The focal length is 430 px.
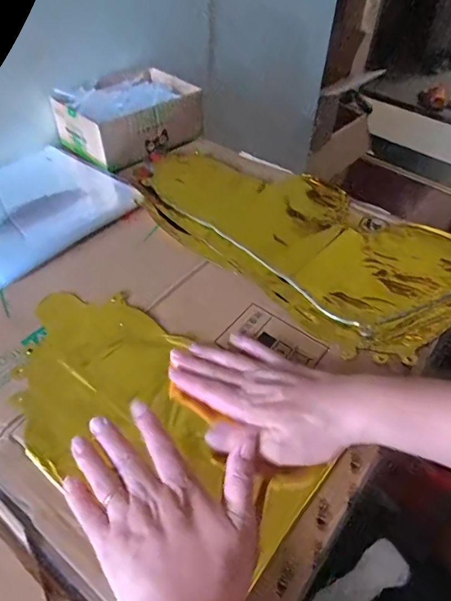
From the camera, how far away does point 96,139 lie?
1.900 ft

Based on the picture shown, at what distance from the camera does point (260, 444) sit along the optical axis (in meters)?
0.31

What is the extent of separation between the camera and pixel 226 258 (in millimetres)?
482

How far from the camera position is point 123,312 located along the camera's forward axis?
1.395 feet

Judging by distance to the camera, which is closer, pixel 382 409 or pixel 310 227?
pixel 382 409

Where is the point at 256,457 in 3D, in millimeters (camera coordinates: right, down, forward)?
(22, 110, 305)

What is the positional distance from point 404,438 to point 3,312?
0.38m

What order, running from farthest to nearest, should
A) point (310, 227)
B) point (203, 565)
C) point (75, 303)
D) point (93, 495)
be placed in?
point (310, 227) → point (75, 303) → point (93, 495) → point (203, 565)

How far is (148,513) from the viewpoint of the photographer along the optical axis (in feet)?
0.93

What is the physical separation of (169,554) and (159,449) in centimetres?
7.2

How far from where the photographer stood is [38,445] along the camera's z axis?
33.7cm

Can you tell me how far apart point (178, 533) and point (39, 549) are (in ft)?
0.33

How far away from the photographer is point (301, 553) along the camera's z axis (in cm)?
30.0

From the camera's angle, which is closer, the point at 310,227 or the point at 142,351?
the point at 142,351

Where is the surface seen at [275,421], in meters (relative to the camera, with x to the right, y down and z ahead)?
(0.036, 0.088, 0.314)

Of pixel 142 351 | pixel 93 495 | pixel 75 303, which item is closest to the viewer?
pixel 93 495

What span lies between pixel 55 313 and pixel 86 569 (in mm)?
229

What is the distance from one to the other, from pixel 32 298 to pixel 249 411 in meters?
0.26

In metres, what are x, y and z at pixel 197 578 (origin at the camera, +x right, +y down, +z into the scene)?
(-0.016, 0.160, 0.251)

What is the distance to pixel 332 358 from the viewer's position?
0.41 metres

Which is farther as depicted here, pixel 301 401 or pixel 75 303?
pixel 75 303

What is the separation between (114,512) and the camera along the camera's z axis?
0.962 feet

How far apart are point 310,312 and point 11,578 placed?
32.0cm
